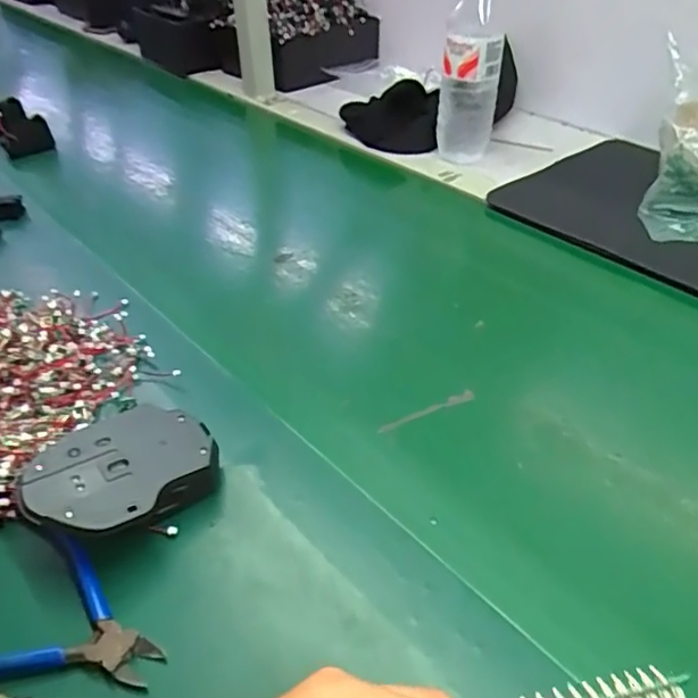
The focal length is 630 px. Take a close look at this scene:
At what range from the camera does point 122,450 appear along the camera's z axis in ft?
1.297

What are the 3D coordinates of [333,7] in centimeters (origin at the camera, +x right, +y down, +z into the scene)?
(-2.8, -61.4, 113.8)

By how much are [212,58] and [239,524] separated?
1057 millimetres

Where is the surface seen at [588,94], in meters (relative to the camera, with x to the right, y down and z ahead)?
(0.385, -0.409, 1.022)

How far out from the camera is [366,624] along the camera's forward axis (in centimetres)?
34.9

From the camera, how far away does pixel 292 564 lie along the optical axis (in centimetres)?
38.4

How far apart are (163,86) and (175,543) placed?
0.904 meters

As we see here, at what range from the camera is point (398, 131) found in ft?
2.989

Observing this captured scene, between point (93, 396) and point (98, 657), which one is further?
point (93, 396)

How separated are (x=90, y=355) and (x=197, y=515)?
18.4 cm

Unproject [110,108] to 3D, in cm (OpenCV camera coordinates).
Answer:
(-45.3, -45.7, 120.2)

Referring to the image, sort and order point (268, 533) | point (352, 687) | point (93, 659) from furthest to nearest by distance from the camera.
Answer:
1. point (268, 533)
2. point (93, 659)
3. point (352, 687)

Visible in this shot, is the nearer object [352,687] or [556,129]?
[352,687]

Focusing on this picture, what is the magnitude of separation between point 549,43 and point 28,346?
919 mm

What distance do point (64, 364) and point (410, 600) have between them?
1.039ft

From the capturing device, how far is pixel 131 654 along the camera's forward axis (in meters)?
0.338

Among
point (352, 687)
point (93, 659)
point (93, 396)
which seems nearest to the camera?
point (352, 687)

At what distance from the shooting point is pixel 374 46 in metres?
1.175

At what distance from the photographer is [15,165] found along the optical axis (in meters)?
0.911

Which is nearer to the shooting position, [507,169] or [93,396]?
[93,396]

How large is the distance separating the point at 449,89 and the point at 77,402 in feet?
1.969

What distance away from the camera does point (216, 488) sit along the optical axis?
1.356 feet

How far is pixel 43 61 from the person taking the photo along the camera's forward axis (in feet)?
4.345
